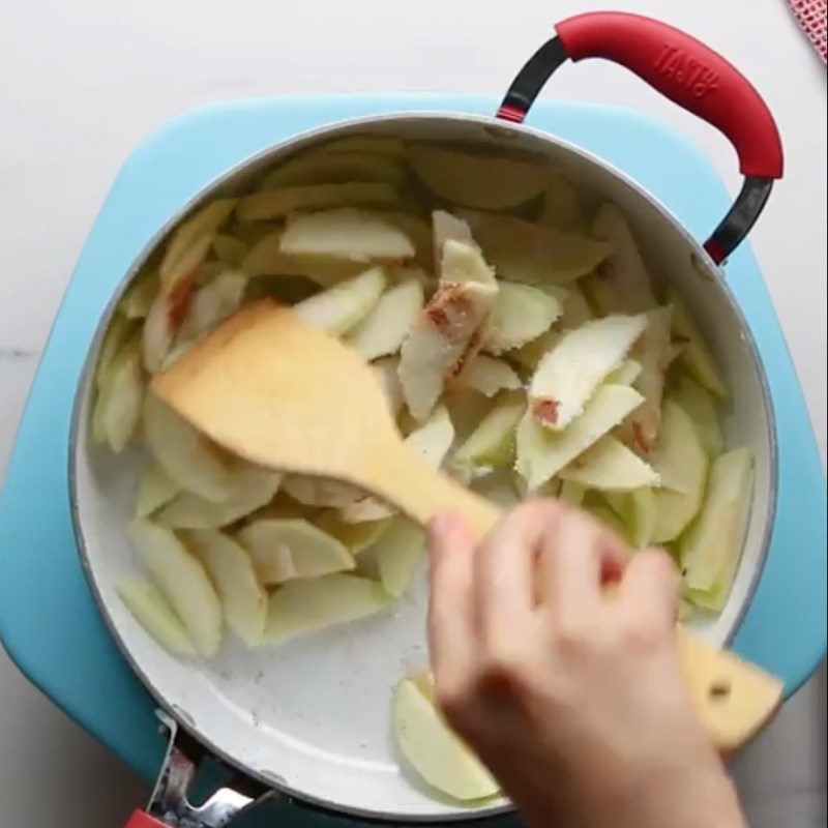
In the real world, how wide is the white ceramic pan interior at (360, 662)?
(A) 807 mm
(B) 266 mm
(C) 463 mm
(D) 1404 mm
B
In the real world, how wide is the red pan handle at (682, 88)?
24 mm
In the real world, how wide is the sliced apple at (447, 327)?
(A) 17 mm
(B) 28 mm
B
